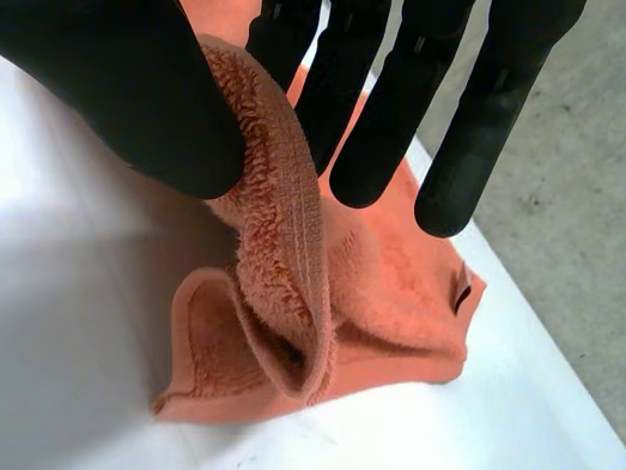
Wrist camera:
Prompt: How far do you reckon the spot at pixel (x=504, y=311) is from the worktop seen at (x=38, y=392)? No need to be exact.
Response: 484 mm

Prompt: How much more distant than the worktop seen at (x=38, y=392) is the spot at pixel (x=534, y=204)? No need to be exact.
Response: 467 mm

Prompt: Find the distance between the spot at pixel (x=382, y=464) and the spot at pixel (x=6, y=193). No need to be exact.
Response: 209 mm

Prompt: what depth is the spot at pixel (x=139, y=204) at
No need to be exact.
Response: 206 mm

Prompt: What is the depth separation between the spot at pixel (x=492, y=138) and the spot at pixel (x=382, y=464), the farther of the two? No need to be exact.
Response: 120 mm

